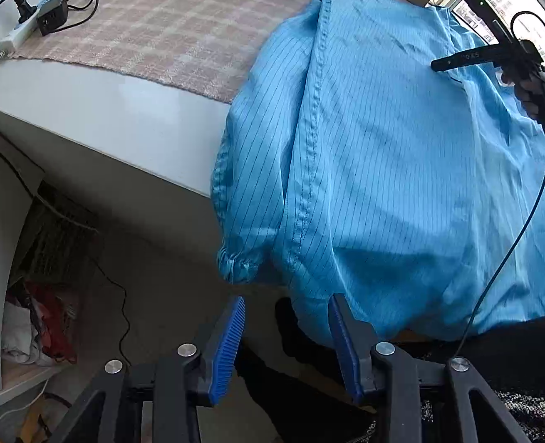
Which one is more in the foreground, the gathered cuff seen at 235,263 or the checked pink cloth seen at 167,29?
the gathered cuff
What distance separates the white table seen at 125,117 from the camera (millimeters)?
189 millimeters
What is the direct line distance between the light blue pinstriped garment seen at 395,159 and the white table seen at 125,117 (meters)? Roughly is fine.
0.24 meters
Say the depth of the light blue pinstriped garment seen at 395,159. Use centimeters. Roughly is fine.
19 centimeters
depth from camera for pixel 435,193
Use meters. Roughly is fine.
0.20 meters
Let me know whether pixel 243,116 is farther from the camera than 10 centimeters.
yes
